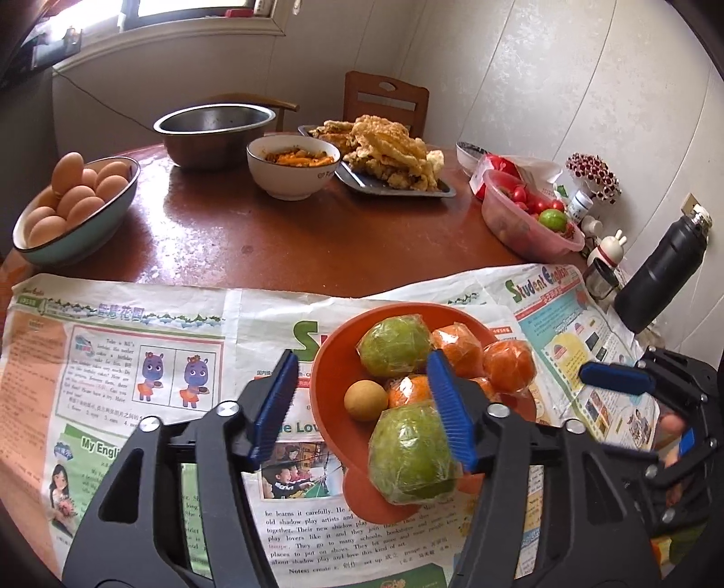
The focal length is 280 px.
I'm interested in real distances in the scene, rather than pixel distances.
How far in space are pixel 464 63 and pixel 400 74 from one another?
0.384 m

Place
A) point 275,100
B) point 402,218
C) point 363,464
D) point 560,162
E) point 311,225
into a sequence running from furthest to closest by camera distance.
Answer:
point 275,100 > point 560,162 > point 402,218 > point 311,225 > point 363,464

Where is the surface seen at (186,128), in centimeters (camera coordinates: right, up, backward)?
(-28.9, 26.6, -33.6)

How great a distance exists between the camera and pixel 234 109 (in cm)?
36.9

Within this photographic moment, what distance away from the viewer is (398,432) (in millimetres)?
111

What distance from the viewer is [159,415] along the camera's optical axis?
0.129 metres

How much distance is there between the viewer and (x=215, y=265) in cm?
22.6

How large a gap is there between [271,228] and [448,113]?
3.604 feet

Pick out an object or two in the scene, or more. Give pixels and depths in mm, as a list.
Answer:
- green plastic-wrapped citrus fruit (409,457): 101 mm
- orange plastic fruit bowl (330,362): 168 mm
- round brown bench (271,235): 270 mm

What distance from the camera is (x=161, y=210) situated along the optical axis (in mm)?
256

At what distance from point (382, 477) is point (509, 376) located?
0.358 feet

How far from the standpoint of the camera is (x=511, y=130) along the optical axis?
0.801m

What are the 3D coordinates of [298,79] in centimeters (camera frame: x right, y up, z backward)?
(-26.1, 86.4, -88.6)

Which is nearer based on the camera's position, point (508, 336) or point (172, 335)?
point (172, 335)

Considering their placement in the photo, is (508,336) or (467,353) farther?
(508,336)

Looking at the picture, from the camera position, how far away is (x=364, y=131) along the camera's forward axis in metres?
0.372

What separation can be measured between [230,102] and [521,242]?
107.6cm

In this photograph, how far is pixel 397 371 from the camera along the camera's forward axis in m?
0.166
